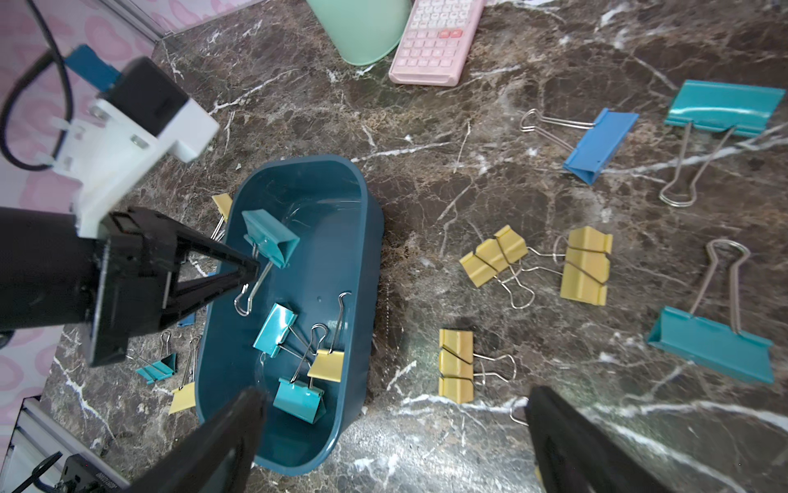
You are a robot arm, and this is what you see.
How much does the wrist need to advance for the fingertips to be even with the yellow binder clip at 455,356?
0.096 meters
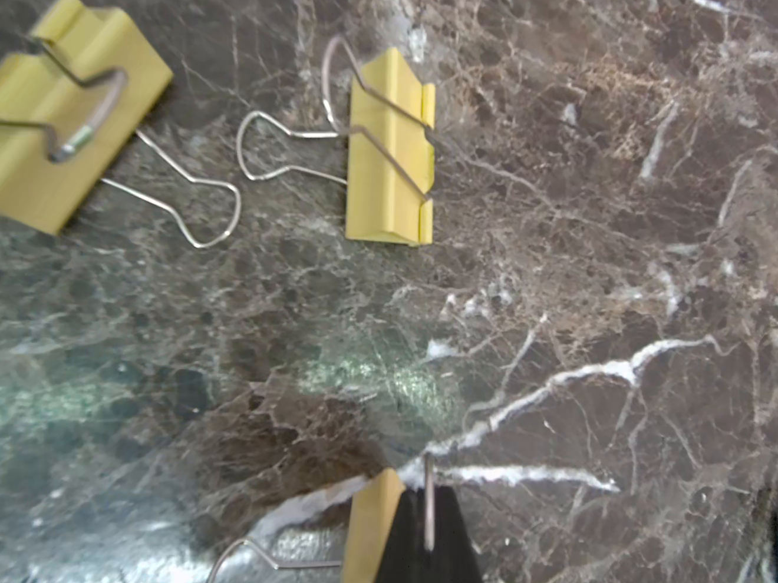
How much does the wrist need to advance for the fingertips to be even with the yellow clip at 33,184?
0.026 meters
